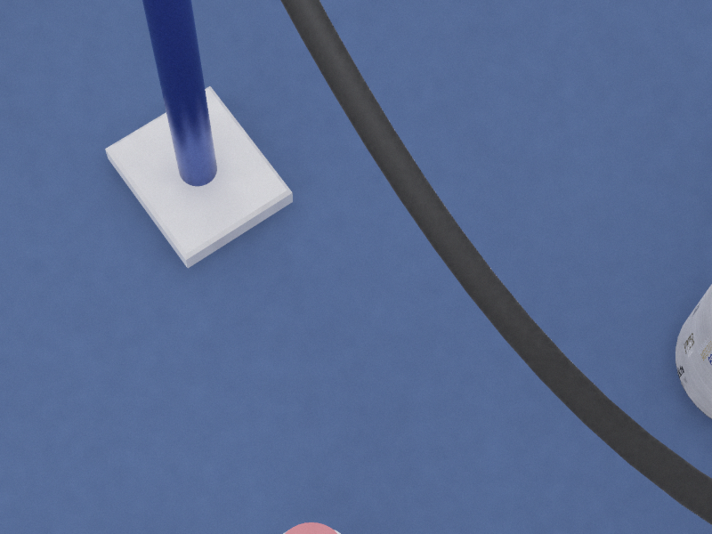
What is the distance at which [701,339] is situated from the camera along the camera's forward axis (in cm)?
65.1

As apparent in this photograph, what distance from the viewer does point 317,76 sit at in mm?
761

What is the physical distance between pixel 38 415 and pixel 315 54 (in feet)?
1.058

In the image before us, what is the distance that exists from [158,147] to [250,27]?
9.6 centimetres

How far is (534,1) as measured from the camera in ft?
2.569

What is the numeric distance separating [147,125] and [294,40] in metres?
0.099

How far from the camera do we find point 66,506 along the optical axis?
2.190 feet

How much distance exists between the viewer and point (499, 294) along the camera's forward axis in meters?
0.428

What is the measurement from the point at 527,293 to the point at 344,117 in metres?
0.139

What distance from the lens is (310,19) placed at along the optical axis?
1.403ft

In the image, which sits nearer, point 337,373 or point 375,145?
point 375,145

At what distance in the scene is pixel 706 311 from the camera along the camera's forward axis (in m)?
0.644

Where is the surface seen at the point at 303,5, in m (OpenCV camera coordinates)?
(-0.016, -0.080, 0.426)

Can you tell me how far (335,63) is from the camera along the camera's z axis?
43.1cm

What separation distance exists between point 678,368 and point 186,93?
0.279m

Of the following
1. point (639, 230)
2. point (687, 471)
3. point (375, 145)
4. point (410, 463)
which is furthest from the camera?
point (639, 230)

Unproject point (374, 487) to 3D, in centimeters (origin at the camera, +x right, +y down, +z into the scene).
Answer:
(0.9, 10.7, 67.5)

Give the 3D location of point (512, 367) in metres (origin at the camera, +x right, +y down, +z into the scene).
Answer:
(0.079, 0.051, 0.700)

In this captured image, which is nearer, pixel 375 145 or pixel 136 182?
pixel 375 145

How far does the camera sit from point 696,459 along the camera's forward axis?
0.684 m

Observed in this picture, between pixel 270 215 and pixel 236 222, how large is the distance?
23mm

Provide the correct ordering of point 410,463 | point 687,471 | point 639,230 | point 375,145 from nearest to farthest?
point 687,471
point 375,145
point 410,463
point 639,230

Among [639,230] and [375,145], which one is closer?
[375,145]
